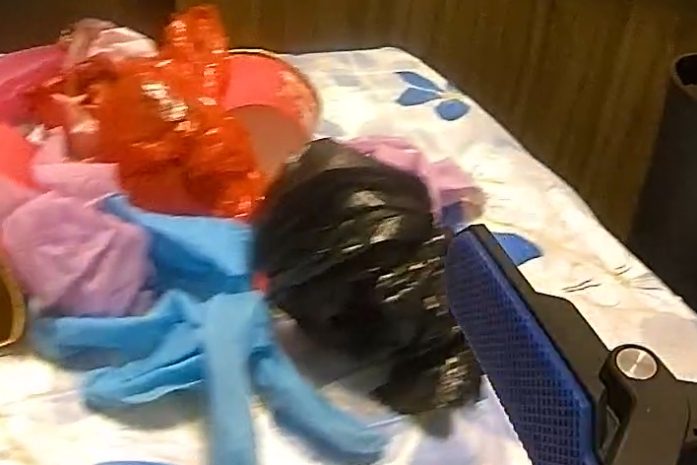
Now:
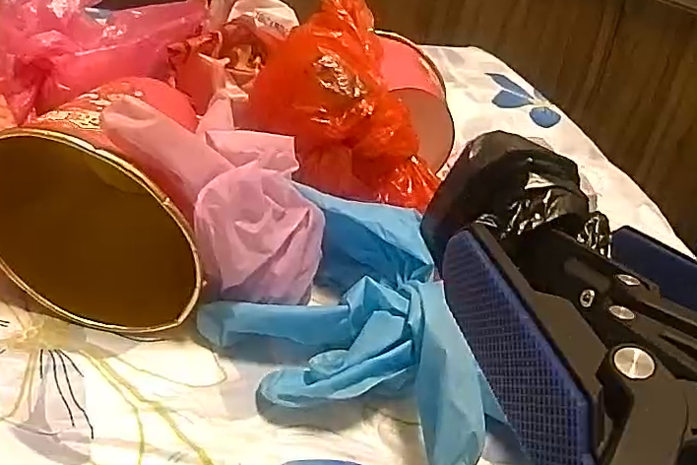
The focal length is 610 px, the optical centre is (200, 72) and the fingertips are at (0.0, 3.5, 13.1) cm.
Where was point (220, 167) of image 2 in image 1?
[21, 199]
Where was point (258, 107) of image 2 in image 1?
[99, 138]
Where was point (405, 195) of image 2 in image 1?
[238, 208]
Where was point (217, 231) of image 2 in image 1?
[24, 255]
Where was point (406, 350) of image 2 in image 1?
[200, 360]
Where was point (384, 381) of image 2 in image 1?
[180, 388]
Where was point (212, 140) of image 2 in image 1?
[32, 174]
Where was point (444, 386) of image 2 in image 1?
[228, 393]
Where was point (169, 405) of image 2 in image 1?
[4, 410]
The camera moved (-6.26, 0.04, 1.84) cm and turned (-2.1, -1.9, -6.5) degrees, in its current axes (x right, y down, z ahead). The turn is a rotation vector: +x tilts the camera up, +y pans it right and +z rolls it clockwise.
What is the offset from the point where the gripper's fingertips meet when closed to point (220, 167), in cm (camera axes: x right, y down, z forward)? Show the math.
In image 1: (21, 199)
Lens distortion: small
Corrected for the turn = (21, 199) rotated by (2.1, 1.9, 6.5) degrees = (32, 155)
Disparity in x = 32 - 220 = -188 px
Pixels from centre = 32 - 200 = -168 px
Depth = (focal length * move right - pixels from centre * move ahead) / disparity = (610 * (-6.26) - (-168) * 1.84) / (-188) = (-3818.6 - (-309.12)) / (-188) = -3509.48 / (-188) = 18.7 cm
Right of the camera = (x - centre x) * depth / focal length = (220 - 200) * 18.7 / 610 = 0.6 cm
Down from the camera = (y - centre y) * depth / focal length = (167 - 72) * 18.7 / 610 = 2.9 cm
From the fingertips = (right, down, depth) - fingertips = (0.6, 2.9, 18.7) - (0.0, 3.5, 13.1) = (0.6, -0.6, 5.6) cm
Between the fingers? no
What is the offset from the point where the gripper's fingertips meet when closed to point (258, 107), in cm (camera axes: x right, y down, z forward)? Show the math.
In image 1: (99, 138)
Lens distortion: small
Corrected for the turn = (99, 138) rotated by (2.1, 1.9, 6.5) degrees = (114, 105)
Disparity in x = 114 - 258 = -144 px
Pixels from centre = 114 - 200 = -86 px
Depth = (focal length * move right - pixels from centre * move ahead) / disparity = (610 * (-6.26) - (-86) * 1.84) / (-144) = (-3818.6 - (-158.24)) / (-144) = -3660.36 / (-144) = 25.4 cm
Right of the camera = (x - centre x) * depth / focal length = (258 - 200) * 25.4 / 610 = 2.4 cm
Down from the camera = (y - centre y) * depth / focal length = (107 - 72) * 25.4 / 610 = 1.5 cm
From the fingertips = (right, down, depth) - fingertips = (2.4, 1.5, 25.4) - (0.0, 3.5, 13.1) = (2.4, -2.0, 12.3) cm
Between the fingers? no
